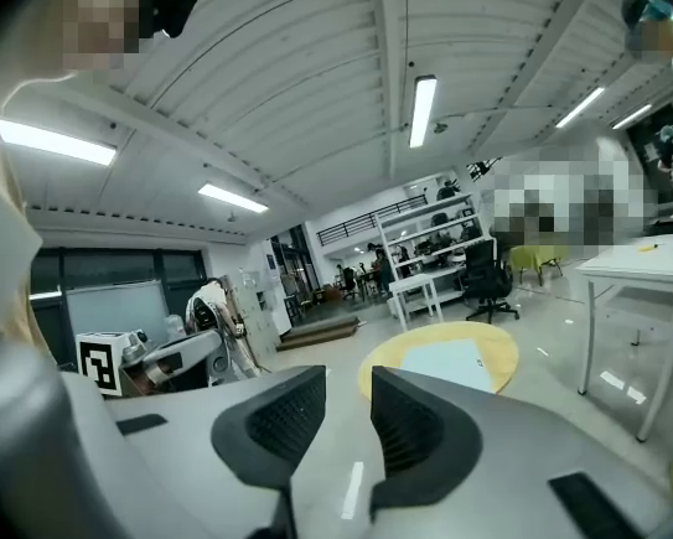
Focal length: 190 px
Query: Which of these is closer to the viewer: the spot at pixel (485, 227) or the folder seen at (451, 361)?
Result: The folder seen at (451, 361) is nearer.
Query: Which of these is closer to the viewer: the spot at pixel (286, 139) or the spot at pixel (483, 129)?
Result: The spot at pixel (286, 139) is nearer.
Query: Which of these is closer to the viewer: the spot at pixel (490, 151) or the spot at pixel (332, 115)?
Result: The spot at pixel (332, 115) is nearer.
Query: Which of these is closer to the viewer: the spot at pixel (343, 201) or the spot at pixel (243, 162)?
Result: The spot at pixel (243, 162) is nearer.
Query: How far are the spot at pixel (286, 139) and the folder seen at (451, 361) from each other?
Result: About 2.94m.
